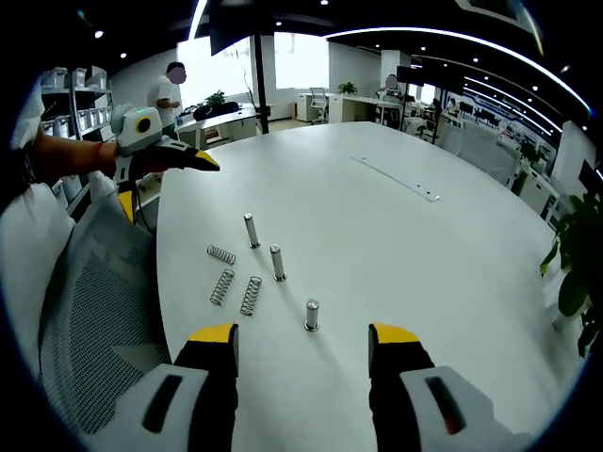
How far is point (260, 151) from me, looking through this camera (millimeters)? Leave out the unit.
639

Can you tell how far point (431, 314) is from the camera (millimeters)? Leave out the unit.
209

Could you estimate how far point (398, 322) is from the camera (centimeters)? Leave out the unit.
20.7

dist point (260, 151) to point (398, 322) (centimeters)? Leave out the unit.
64.5

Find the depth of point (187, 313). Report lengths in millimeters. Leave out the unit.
217

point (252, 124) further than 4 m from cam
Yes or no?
no

